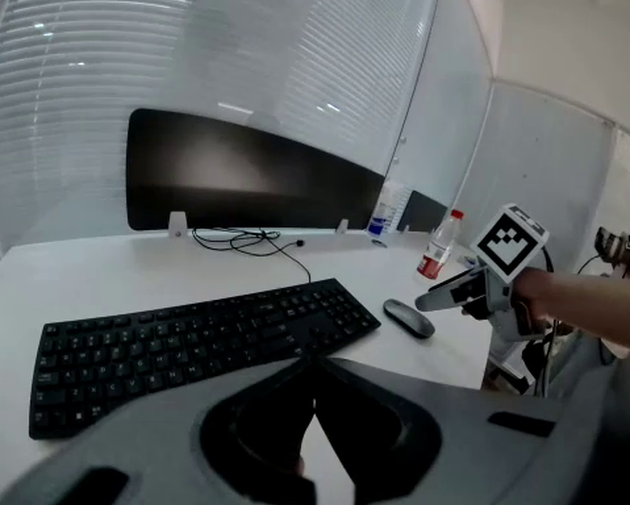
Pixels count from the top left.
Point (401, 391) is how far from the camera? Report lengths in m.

0.059

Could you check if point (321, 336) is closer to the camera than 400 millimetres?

yes

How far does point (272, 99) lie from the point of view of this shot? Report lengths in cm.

41.0

